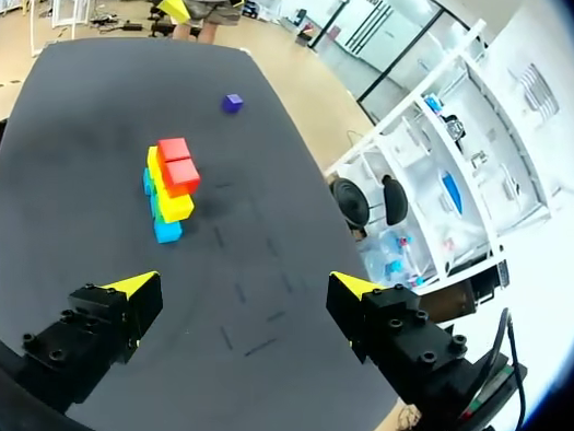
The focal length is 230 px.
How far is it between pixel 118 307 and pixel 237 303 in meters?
0.268

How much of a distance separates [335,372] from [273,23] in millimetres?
4687

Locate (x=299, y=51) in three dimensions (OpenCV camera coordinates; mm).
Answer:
(273, -2475, 2902)

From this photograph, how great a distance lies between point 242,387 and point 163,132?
0.436 meters

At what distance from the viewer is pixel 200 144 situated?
1.270ft

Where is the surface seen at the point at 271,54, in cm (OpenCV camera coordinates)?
(-12.6, -199.9, 237.4)

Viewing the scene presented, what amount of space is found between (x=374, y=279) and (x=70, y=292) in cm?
120.1

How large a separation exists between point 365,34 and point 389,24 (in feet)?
1.435

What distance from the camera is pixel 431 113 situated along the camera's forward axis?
3.563 ft

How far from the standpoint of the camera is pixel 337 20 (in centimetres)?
260.6

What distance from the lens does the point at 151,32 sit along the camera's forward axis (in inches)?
56.31

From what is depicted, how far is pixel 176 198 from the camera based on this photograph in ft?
0.759

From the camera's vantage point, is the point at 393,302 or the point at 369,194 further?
the point at 369,194

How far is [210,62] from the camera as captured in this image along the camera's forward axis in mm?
510

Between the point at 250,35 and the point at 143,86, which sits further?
the point at 250,35

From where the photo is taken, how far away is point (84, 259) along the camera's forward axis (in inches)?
8.17

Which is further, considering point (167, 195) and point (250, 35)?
point (250, 35)

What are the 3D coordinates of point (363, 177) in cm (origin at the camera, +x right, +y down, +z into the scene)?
(55.6, -26.0, 159.2)

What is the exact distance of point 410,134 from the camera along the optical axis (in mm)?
1247

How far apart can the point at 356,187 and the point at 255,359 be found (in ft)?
3.967

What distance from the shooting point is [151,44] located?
1.374 ft

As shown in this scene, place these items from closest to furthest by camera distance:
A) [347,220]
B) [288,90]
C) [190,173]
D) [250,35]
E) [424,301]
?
[190,173] → [347,220] → [424,301] → [288,90] → [250,35]

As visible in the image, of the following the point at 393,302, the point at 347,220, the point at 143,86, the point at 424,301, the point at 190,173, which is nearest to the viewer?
the point at 393,302
